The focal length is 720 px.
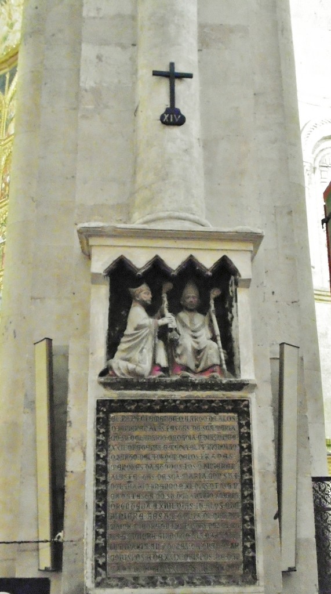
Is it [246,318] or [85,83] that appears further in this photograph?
[85,83]

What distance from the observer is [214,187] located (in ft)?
22.4

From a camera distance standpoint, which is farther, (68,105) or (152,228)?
(68,105)

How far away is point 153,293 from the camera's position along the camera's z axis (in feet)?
18.9

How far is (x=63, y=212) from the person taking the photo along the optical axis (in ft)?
22.7

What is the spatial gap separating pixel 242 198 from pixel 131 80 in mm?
1657

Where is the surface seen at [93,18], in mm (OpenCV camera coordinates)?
(-733, -2838, 7355)

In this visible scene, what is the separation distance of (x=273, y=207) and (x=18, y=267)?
8.53 feet

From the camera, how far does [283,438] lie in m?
6.05

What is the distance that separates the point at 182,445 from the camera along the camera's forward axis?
202 inches

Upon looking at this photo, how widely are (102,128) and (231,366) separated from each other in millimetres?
2769

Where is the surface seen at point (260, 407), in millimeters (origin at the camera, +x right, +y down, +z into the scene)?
(782, 908, 5938)

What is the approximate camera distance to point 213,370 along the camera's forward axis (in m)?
5.40

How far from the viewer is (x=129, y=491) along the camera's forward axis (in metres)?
5.00

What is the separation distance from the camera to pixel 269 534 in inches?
221

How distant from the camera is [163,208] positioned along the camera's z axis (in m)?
6.16

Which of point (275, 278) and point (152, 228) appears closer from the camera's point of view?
point (152, 228)

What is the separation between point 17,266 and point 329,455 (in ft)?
25.3

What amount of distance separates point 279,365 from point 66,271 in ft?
6.99

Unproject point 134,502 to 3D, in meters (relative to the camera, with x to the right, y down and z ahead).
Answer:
(-0.21, 1.42, 4.98)

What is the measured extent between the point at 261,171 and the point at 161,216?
1.70 meters
